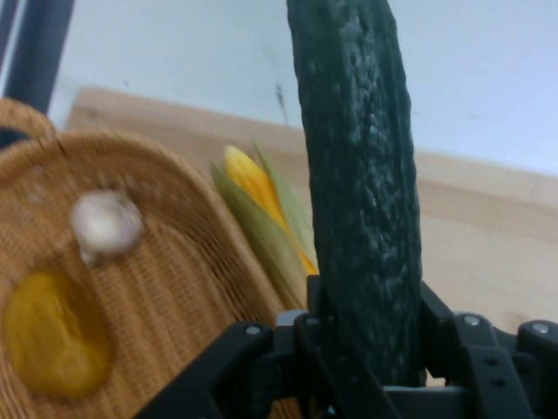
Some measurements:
Of the basket at <175, 245> and the cucumber at <362, 175>, the more distant from the viewpoint is the basket.
The physical width of the white garlic bulb at <107, 223> comes out to 0.045m.
The estimated depth of the yellow-orange fruit at <55, 335> from the camera is 0.335m.
The distance between the lens and the white garlic bulb at <107, 223> is 0.366m.
